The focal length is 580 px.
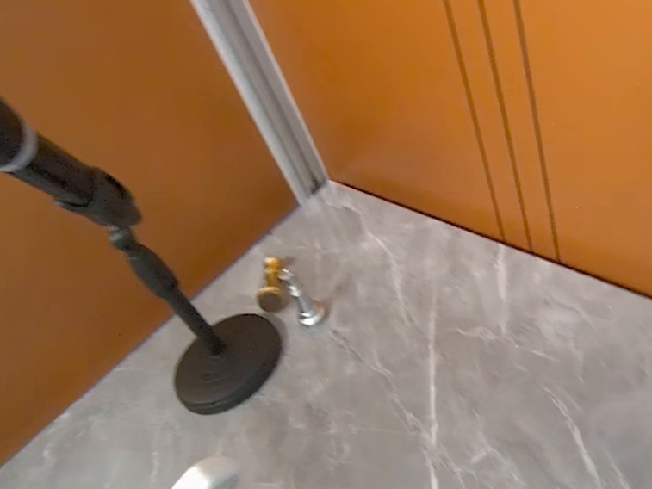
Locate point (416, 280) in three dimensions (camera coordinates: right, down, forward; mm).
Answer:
(100, 37, 615)

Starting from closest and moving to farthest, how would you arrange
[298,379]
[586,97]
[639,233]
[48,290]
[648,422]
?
[648,422] < [586,97] < [639,233] < [298,379] < [48,290]

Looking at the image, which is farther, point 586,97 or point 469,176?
point 469,176

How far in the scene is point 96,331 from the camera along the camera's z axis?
76.9cm

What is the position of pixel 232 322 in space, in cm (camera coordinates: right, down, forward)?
(-9.3, 8.2, 66.5)

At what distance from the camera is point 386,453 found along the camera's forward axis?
18.92 inches

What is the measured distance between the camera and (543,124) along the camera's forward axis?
0.48 meters

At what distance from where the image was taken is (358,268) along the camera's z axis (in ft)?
2.21

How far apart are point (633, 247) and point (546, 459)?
0.648 feet

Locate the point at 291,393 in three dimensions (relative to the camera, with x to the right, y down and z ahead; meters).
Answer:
(-0.028, 0.136, 0.576)

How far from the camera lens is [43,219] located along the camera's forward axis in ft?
2.32

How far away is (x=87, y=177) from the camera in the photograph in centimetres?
51.8

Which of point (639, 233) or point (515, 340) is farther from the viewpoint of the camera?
point (515, 340)

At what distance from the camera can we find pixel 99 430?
65.7 cm

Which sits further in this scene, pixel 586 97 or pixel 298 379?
pixel 298 379

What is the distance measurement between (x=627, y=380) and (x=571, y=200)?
6.47 inches

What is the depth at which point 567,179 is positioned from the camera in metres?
0.49

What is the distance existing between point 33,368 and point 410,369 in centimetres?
45.1

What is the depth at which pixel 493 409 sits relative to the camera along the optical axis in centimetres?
46.2

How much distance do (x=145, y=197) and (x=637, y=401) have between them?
1.950 feet

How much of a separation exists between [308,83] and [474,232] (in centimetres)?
26.3

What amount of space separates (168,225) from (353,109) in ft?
0.89

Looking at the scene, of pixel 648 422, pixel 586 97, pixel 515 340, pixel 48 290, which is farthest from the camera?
pixel 48 290
